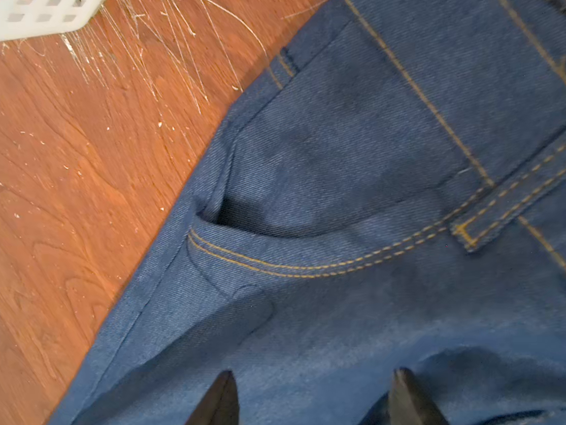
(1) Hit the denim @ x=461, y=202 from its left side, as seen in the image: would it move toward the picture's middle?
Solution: no
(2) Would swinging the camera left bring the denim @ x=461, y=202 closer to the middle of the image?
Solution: no
